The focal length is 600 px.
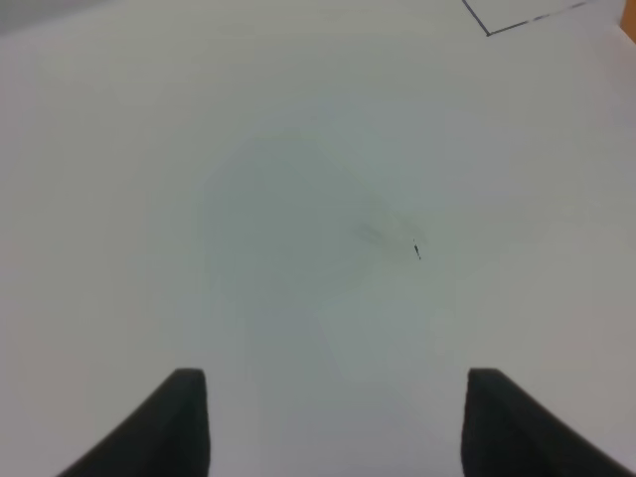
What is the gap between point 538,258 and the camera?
382mm

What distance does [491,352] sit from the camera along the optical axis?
35.5 cm

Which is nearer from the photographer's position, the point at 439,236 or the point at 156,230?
the point at 439,236

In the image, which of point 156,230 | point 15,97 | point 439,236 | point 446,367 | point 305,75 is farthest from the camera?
point 15,97

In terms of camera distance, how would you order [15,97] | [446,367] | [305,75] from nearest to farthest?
1. [446,367]
2. [305,75]
3. [15,97]

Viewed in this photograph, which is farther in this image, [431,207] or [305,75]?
[305,75]

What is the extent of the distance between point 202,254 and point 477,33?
0.287m

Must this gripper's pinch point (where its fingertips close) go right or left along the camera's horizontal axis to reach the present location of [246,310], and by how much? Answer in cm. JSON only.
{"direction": "left", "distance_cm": 5.3}

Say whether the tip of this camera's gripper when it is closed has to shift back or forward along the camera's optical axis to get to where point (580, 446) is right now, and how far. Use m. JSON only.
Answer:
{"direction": "back", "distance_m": 0.033}

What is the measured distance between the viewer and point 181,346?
1.263 ft

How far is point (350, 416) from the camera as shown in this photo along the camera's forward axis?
1.136 feet

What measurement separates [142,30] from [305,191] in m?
0.253

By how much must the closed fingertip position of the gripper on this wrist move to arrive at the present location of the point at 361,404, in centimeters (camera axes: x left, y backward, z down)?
(-1.8, -22.6, 6.4)

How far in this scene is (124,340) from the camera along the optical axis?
0.392m

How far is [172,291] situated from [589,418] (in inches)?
10.44

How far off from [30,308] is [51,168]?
125 mm

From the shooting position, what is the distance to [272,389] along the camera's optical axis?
14.25 inches

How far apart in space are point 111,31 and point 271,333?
0.354 metres

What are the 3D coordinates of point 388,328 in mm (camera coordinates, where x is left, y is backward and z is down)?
(-40, -372, 53)

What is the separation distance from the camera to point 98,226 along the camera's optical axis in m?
0.445

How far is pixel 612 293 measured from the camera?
363 millimetres

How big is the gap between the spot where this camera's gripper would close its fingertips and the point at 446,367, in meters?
0.244

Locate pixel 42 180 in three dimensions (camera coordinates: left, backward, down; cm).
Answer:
(22.0, -47.7, -4.9)

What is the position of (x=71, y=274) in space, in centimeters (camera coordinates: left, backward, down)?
(17.7, -42.6, 2.3)

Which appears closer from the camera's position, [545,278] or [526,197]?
[545,278]

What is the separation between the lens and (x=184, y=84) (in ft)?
1.685

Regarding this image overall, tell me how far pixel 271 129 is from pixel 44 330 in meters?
0.217
